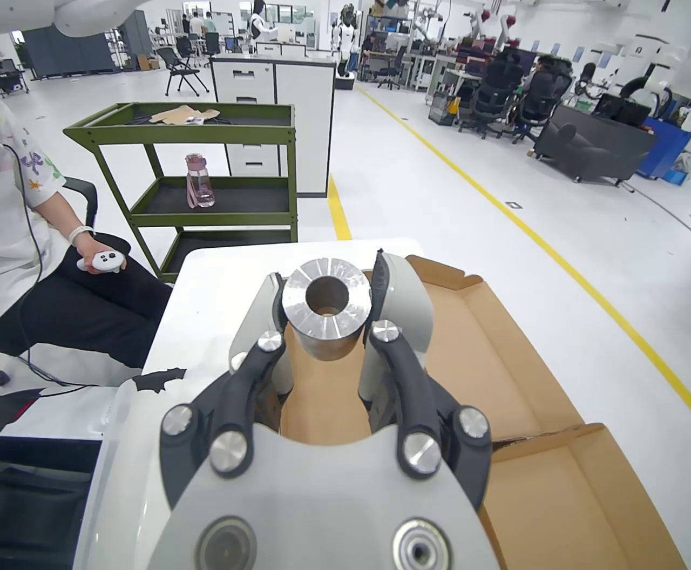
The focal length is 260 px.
Operator: I need to know which of the spot at (241, 307) and the spot at (371, 49) is farther from the camera.
Robot: The spot at (371, 49) is farther.
Operator: I need to know which of the spot at (510, 471) and the spot at (607, 181) is farther from the camera.
Robot: The spot at (607, 181) is farther.
Operator: I need to know which of the spot at (90, 499) and the spot at (598, 126) is farther from the camera.
Robot: The spot at (598, 126) is farther.
Operator: I want to know how far the spot at (188, 15) is from the camera.
Robot: The camera is 3.92m from the spot at (188, 15).
Operator: What's the 3D distance the spot at (607, 181) to the spot at (598, 126)?
Robot: approx 0.74m
Operator: Find the distance between the spot at (371, 49) and the spot at (90, 499).
Robot: That's roughly 6.00m.
Operator: Estimate how far the spot at (241, 307) lies from the spot at (188, 15) in the physical scene.
Robot: It comes to 5.97m.
